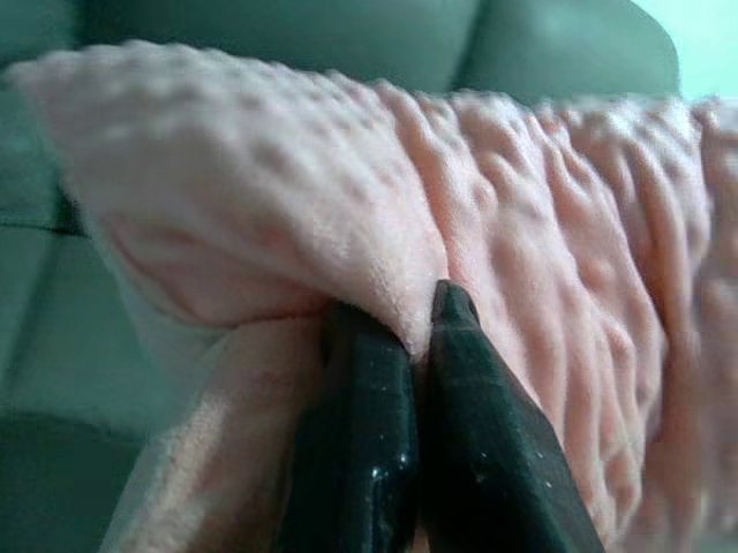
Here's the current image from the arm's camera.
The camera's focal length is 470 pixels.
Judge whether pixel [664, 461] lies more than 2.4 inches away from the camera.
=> yes
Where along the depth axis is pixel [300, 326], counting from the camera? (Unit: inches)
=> About 3.3 inches.
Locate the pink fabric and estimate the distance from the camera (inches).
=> [346, 220], 3.2 inches
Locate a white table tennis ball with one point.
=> I can't answer that: there isn't a white table tennis ball in the photo.
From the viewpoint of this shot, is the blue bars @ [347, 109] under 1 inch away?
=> This photo doesn't show any blue bars.
